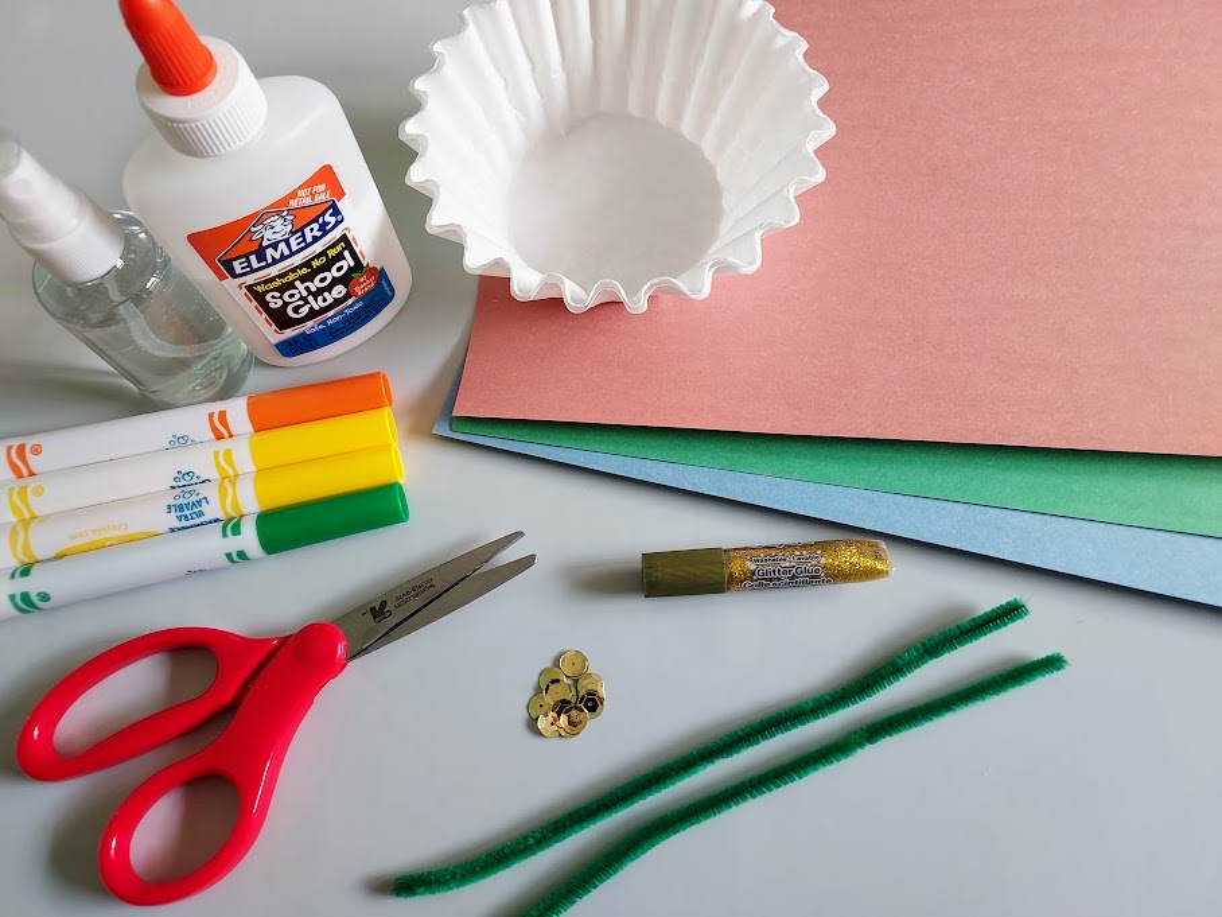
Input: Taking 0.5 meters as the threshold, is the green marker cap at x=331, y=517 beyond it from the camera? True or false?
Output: False.
